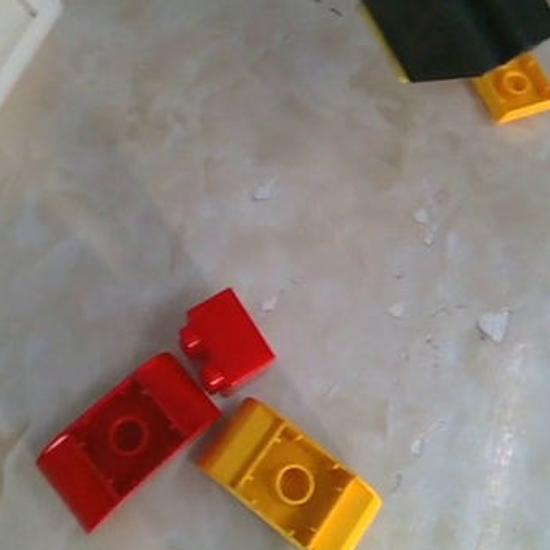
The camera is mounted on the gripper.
[request] If a card slides sideways across the lens and the yellow lego located at column 275, row 468 is still visible after the red lego located at column 155, row 412 is hidden, which side did the card come from, left or right?
[reply] Left
[request] Which way, left or right, should you tell someone standing behind the camera and facing the same way to turn so the yellow brick located at column 518, row 89 is straight ahead?
[reply] Right
[request] To wedge a folded napkin into the gap between the yellow brick located at column 518, row 89 and the yellow lego located at column 275, row 468, which side of the yellow lego located at column 275, row 468 should it go against, from the camera's view: left or right?
[reply] Right
[request] When handing tools across in bottom-to-top image order, which of the yellow lego located at column 275, row 468 or the yellow brick located at column 518, row 89 passes over first?
[reply] The yellow lego
